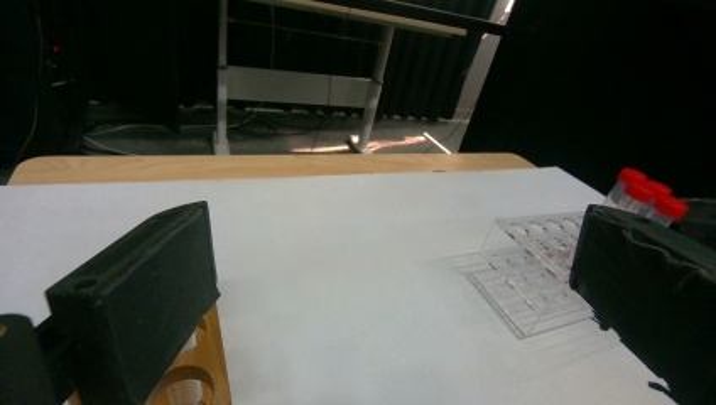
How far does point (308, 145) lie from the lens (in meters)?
1.98

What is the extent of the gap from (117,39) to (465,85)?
2.19 meters

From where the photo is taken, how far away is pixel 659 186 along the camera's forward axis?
1.067ft

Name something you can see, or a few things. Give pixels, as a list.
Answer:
- clear rack (542, 272)

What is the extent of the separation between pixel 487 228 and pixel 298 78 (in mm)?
1487

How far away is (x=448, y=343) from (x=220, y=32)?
153.8cm

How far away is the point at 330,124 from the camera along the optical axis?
2.29 meters

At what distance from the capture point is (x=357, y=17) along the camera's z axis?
3.943 feet

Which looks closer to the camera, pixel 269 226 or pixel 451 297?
pixel 451 297

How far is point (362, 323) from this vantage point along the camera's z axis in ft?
0.96

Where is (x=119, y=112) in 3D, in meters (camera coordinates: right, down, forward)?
(-1.157, -0.442, 1.763)

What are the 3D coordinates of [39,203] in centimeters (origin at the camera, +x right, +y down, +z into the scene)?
(-28.7, 0.0, 32.8)

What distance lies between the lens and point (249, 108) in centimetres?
219.9

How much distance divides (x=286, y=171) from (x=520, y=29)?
1.30 metres

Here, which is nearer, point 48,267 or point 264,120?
point 48,267

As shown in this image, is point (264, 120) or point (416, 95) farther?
point (416, 95)

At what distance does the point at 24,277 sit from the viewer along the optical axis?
262 mm

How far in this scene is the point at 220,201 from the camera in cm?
38.6
